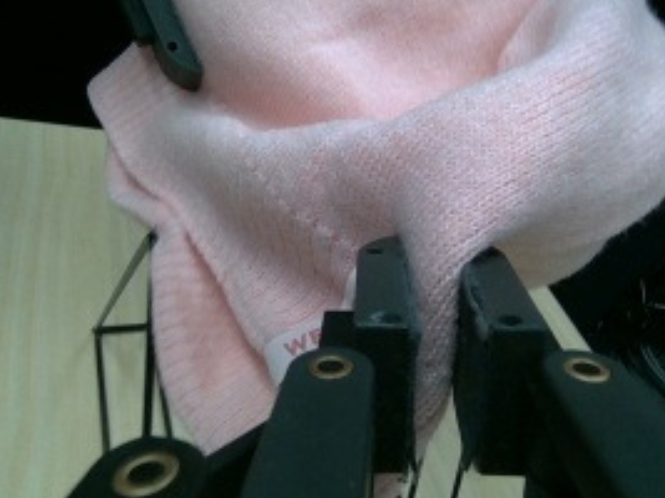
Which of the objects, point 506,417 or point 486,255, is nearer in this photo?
point 506,417

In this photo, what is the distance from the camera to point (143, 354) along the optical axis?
34.8 centimetres

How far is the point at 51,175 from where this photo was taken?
429mm

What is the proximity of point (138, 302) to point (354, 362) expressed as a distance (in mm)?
332

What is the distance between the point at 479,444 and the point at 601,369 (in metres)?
0.021

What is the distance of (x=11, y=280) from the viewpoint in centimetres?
35.5

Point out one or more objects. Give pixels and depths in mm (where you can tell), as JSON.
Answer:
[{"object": "stand", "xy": [120, 329], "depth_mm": 353}, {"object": "small white label", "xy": [297, 347]}, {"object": "hem", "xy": [439, 317], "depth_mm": 93}, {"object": "hat", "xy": [444, 103]}]

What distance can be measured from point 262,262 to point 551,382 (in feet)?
0.344

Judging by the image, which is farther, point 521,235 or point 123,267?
point 123,267

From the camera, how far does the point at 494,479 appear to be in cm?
36.8

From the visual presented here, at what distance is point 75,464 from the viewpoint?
11.51 inches

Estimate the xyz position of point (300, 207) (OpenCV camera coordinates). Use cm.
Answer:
(-0.8, -1.0, 13.4)

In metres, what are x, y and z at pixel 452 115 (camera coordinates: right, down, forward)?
(0.022, -0.024, 0.096)

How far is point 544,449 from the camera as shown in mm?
68

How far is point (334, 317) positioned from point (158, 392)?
27.7 cm

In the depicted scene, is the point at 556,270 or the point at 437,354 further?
the point at 556,270

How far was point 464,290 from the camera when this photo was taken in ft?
0.286

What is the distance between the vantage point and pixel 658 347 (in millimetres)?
1644
